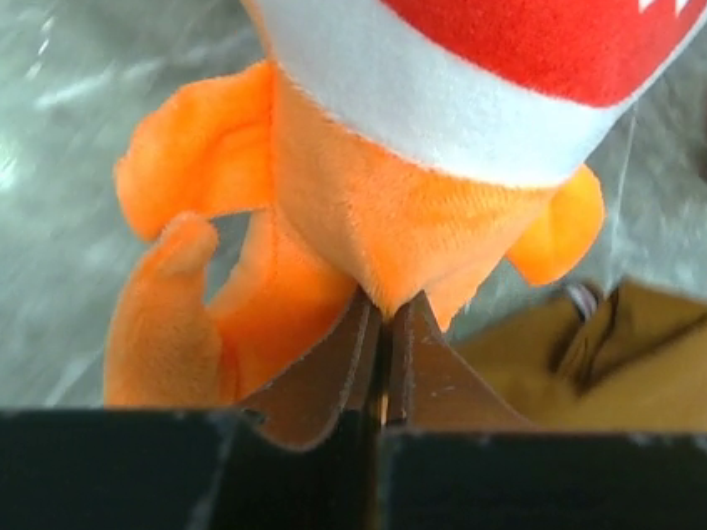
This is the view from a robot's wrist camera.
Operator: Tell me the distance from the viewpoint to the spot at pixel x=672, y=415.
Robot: ~10.3 inches
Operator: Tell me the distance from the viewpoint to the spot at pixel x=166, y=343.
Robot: ~5.4 inches
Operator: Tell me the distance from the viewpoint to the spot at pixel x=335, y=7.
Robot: ~3.6 inches
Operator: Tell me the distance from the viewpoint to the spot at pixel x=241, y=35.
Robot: ~9.8 inches
